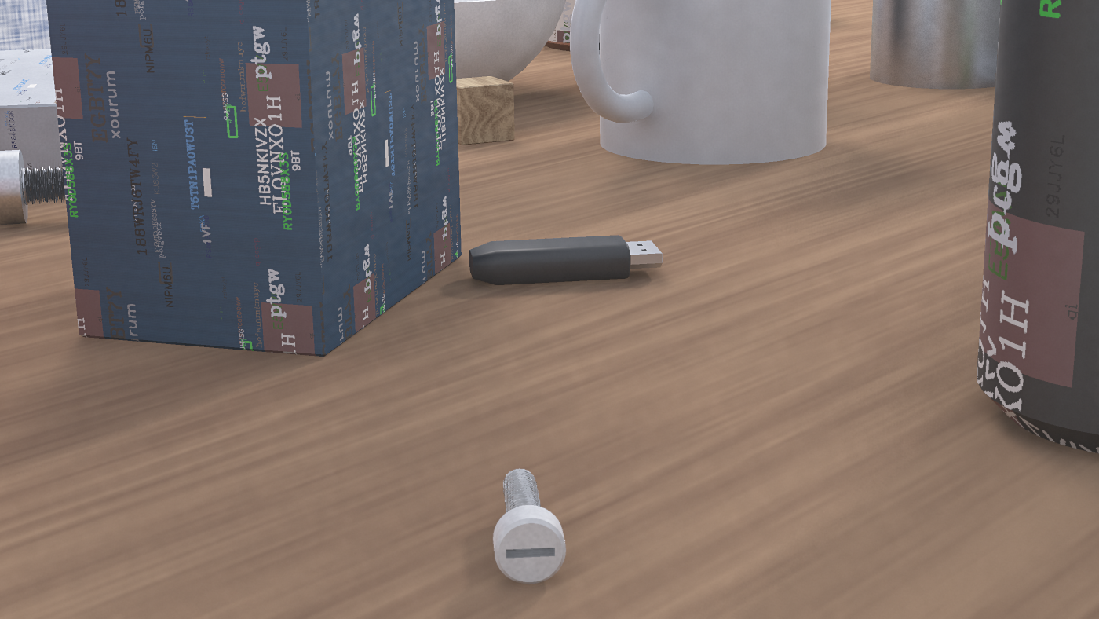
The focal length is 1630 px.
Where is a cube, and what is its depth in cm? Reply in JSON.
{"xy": [484, 110], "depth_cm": 62.6}
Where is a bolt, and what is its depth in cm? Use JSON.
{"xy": [527, 532], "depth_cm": 25.8}
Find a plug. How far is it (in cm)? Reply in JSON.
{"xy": [560, 259], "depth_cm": 43.1}
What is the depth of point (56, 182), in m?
0.506
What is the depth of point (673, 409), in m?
0.339
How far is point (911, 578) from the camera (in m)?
0.262
